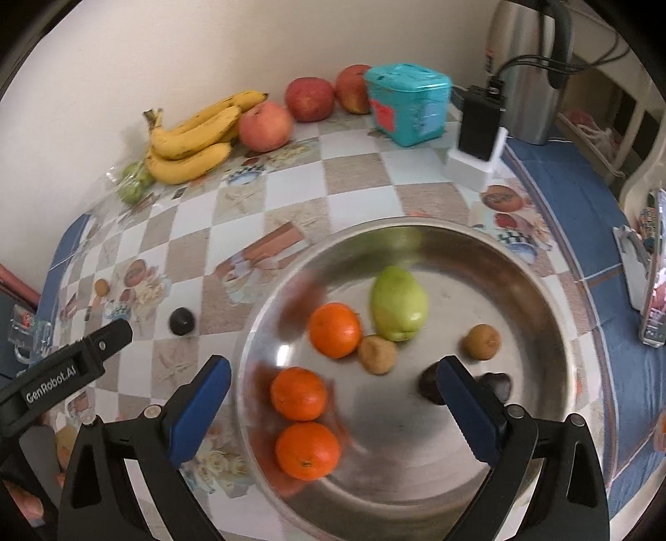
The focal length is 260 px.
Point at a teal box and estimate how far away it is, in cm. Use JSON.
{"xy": [408, 96], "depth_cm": 19.4}
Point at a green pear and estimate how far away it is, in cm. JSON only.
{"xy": [398, 301], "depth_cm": 15.0}
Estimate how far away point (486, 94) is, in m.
0.139
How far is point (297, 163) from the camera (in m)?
0.271
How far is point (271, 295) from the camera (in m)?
0.171
